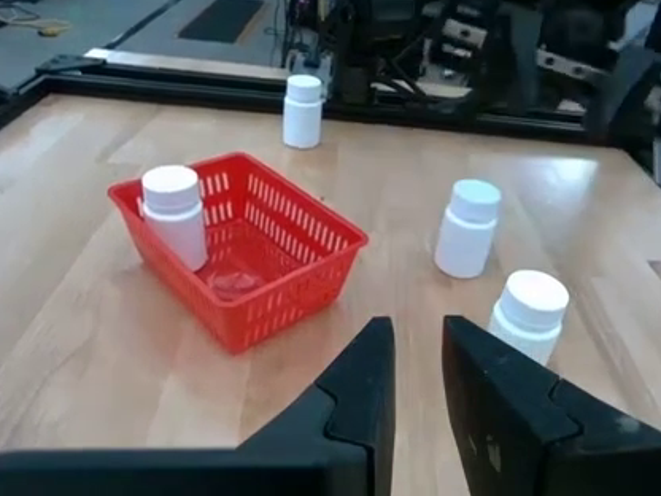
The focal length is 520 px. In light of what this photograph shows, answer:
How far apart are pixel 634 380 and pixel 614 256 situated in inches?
5.95

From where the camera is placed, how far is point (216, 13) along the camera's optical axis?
149.54 inches

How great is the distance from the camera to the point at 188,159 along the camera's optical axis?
0.531m

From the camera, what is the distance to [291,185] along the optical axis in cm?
38.9

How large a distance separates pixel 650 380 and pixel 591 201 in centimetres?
24.8

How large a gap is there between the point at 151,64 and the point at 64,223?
0.384 meters

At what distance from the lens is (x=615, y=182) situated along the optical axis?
1.852 ft

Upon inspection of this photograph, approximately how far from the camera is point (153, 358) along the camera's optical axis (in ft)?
1.058

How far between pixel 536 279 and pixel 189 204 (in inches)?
8.98

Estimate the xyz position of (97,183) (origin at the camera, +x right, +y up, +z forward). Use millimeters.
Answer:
(-210, 59, 480)

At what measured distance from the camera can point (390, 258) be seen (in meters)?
0.421

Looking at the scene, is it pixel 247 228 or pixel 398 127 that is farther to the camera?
pixel 398 127

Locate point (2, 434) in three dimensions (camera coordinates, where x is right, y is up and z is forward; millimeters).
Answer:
(-169, -96, 277)

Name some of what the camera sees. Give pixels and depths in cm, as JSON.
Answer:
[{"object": "basket", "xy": [243, 253], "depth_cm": 40.9}]

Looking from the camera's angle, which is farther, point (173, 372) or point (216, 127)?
point (216, 127)

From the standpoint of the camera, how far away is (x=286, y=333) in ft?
1.135

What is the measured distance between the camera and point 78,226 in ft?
1.400

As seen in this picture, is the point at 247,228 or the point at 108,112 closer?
the point at 247,228
